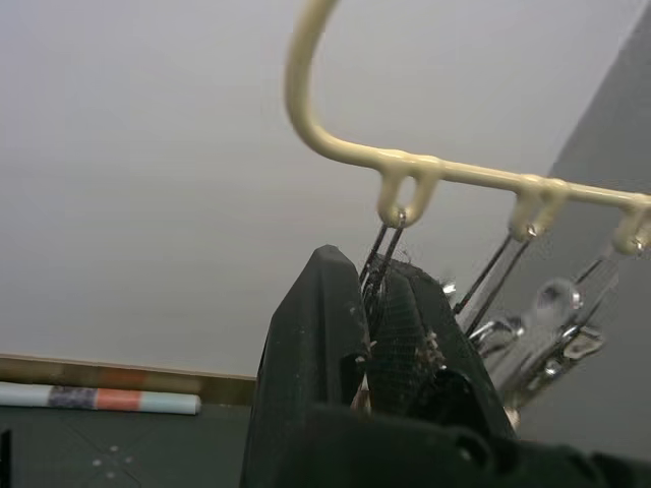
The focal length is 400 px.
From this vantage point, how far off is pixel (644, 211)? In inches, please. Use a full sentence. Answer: The depth of pixel (644, 211) is 5.1 in.
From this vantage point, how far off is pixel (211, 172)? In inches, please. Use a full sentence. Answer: The depth of pixel (211, 172) is 24.3 in.
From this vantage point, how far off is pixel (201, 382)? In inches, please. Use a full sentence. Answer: The depth of pixel (201, 382) is 33.2 in.
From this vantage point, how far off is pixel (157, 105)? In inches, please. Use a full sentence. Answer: The depth of pixel (157, 105) is 21.8 in.
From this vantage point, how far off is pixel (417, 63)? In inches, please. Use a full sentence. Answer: The depth of pixel (417, 63) is 23.1 in.
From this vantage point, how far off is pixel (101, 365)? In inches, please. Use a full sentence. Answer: The depth of pixel (101, 365) is 30.4 in.
